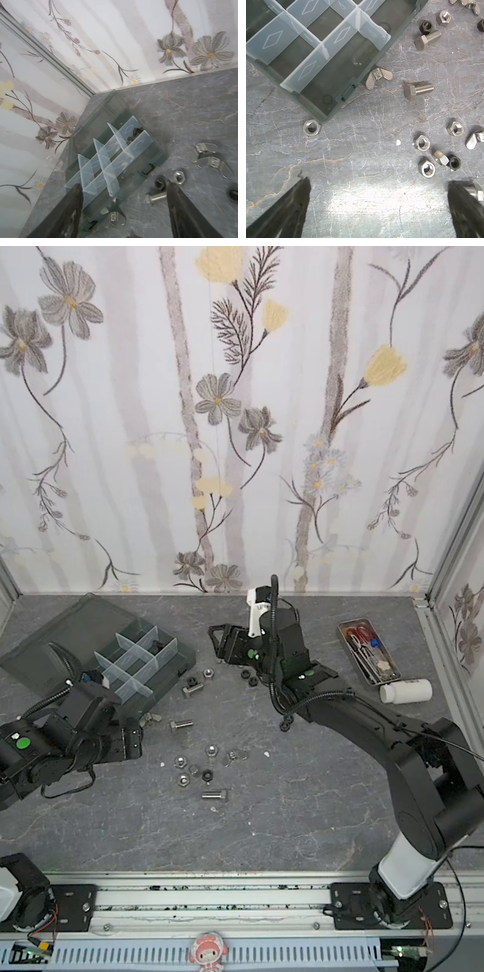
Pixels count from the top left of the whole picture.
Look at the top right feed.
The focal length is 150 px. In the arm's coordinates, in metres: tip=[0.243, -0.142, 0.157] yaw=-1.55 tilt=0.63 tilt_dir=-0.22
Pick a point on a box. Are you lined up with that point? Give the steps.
Box: at (344, 77)
Where the gripper would land if lowered vertically: (360, 149)
Error right in the image ≈ -0.028 m
Error up in the image ≈ 0.112 m
Image right, in the arm's axes = (cos(yaw), sin(yaw)) = (cos(-1.55), sin(-1.55)) = (0.021, -1.000)
Image up, in the arm's axes = (-sin(yaw), cos(yaw)) = (1.000, 0.021)
Move = error right × image right + error up × image up = -0.028 × (0.021, -1.000) + 0.112 × (1.000, 0.021) = (0.111, 0.030) m
Target = tip + move = (0.243, -0.142) + (0.111, 0.030) = (0.354, -0.112) m
Distance to move = √(0.111² + 0.030²) = 0.115 m
Lined up (within 0.02 m)? 0.115 ≥ 0.02, so no
